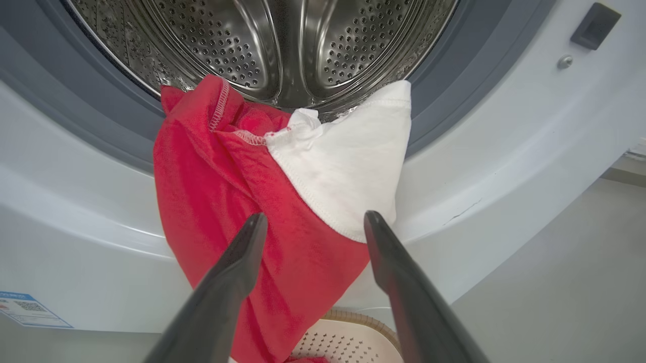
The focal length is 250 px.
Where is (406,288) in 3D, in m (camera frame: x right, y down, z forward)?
(0.023, 0.026, 0.068)

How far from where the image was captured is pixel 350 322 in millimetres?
348

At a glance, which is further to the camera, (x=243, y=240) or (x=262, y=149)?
(x=262, y=149)

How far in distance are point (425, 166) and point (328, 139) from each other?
10.2cm

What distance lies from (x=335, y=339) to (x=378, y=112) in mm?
356

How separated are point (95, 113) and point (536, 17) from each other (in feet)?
1.02

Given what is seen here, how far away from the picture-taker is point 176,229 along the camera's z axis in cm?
18.6

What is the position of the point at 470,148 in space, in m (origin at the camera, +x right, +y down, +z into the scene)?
(0.121, -0.038, 0.202)

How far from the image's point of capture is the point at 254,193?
0.554 ft

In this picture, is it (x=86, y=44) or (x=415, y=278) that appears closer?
(x=415, y=278)

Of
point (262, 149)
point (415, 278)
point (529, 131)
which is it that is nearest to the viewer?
point (415, 278)

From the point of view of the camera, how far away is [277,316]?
24.4cm

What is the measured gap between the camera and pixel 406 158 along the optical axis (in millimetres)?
214

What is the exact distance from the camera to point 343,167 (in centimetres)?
16.5

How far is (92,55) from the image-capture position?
7.14 inches

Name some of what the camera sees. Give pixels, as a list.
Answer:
- drum (282, 40)

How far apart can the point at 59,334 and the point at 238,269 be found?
0.49 m

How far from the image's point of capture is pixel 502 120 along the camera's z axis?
0.617ft
